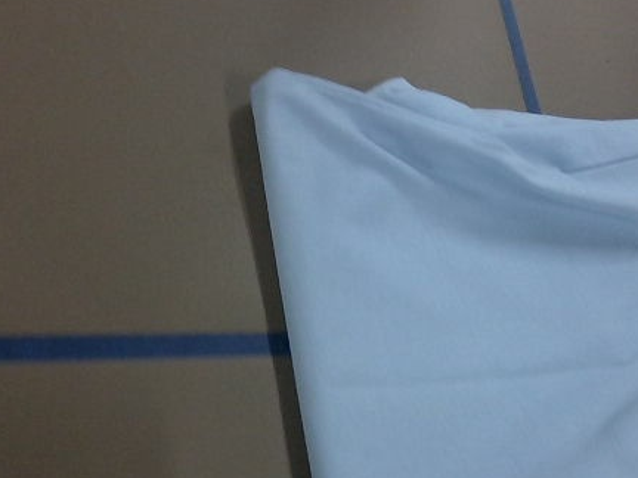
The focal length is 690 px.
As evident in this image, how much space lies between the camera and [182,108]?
30.8cm

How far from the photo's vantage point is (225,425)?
0.834 ft

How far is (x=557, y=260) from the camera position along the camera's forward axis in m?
0.345

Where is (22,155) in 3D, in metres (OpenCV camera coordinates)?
(-0.113, -0.032, 0.274)

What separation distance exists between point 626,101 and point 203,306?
306 mm

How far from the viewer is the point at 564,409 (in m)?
0.308

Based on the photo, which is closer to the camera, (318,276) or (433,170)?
(318,276)

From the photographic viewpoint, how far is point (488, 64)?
39.3 cm

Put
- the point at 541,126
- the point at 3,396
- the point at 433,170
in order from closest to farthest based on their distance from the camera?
the point at 3,396 < the point at 433,170 < the point at 541,126

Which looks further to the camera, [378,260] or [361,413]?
[378,260]

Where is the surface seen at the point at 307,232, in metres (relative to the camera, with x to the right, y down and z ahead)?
(-0.005, -0.003, 0.294)

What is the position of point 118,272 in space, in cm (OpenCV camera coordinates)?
(-7.6, 1.3, 26.7)

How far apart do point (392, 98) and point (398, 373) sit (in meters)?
0.138

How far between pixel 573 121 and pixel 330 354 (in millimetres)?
199

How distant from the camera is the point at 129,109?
0.981 feet

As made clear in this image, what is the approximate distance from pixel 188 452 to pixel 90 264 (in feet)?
0.260

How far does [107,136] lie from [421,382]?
0.165 meters

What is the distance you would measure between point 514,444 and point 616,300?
107mm

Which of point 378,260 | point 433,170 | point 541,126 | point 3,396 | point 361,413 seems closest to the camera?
point 3,396

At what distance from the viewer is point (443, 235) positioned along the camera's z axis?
0.320 metres

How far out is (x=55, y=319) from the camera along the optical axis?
25.1 cm

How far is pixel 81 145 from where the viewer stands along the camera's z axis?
284 mm

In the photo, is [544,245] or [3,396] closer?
[3,396]
